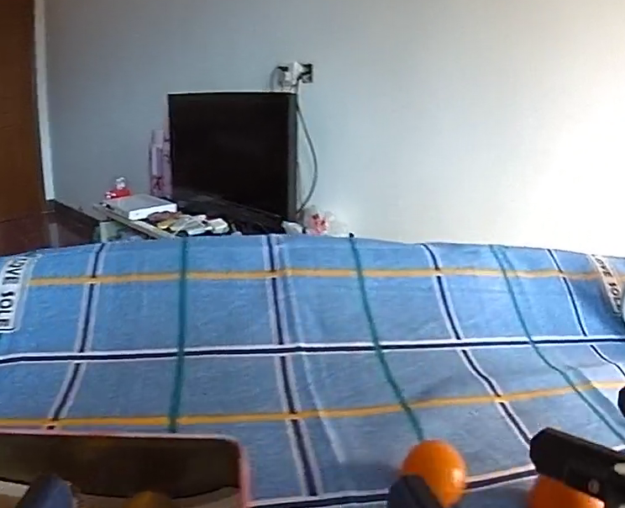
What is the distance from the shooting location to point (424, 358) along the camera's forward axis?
0.399 metres

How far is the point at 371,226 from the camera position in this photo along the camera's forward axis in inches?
67.07

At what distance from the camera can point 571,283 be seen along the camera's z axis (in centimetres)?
50.4

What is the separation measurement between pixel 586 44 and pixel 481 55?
31.0 cm

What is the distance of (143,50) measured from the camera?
100.46 inches

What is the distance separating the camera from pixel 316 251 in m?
0.471

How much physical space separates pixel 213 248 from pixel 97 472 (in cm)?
25.8

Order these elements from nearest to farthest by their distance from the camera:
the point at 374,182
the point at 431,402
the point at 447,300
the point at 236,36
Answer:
the point at 431,402 < the point at 447,300 < the point at 374,182 < the point at 236,36

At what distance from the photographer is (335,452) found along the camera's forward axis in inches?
11.17

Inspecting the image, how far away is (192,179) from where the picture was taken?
209.3cm

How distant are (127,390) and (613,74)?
1268mm

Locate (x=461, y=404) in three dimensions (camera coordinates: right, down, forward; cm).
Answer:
(10.9, 10.2, 34.4)

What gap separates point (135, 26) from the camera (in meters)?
2.563

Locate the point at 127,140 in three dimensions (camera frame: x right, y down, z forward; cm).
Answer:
(-106.4, -70.5, 286.4)

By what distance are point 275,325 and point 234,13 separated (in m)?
1.920

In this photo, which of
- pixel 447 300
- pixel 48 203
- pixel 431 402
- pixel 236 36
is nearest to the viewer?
pixel 431 402

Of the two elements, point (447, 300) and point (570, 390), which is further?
point (447, 300)

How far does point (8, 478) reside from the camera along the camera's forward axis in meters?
0.216

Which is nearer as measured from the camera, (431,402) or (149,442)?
(149,442)

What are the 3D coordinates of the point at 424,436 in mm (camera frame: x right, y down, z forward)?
(74, 112, 307)

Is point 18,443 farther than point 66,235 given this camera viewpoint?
No

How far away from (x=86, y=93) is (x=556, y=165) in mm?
3035

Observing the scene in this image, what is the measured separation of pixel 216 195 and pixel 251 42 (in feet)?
2.119
